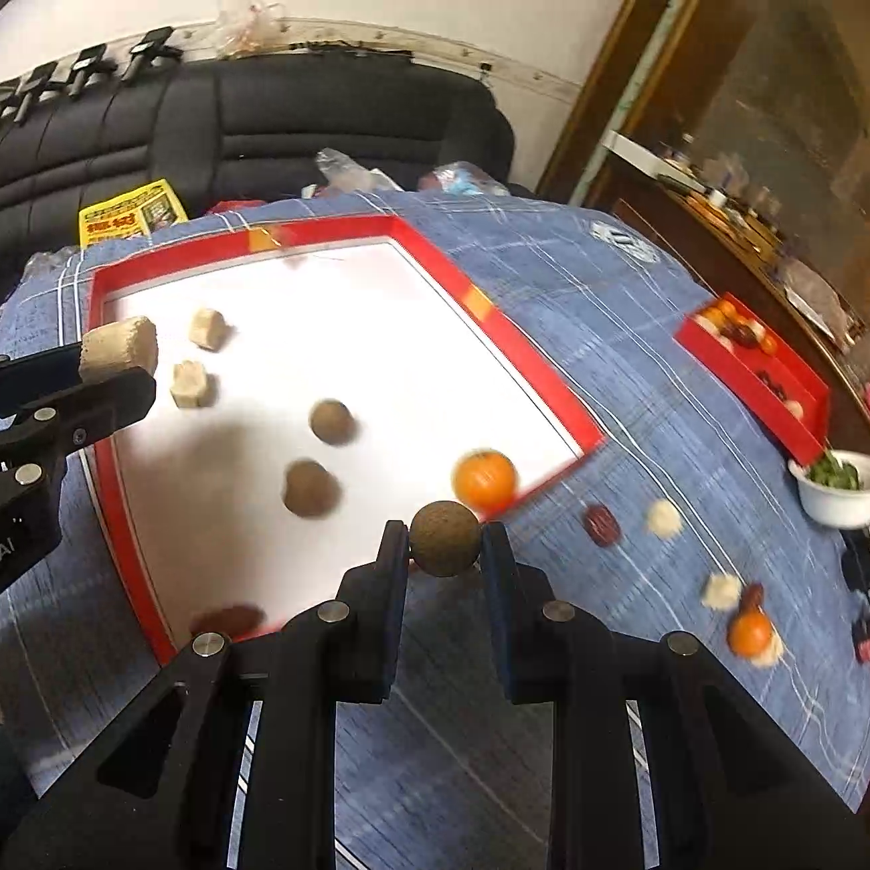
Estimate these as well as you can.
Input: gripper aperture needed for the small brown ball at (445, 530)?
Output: 2.0 cm
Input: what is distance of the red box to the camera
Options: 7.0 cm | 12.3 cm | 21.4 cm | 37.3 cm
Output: 37.3 cm
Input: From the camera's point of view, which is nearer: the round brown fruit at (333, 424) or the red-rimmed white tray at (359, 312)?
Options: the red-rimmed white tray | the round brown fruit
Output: the round brown fruit
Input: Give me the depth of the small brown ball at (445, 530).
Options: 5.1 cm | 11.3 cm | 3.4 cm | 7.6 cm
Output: 11.3 cm
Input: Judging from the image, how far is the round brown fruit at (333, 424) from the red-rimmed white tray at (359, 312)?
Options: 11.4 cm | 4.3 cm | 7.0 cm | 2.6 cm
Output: 11.4 cm
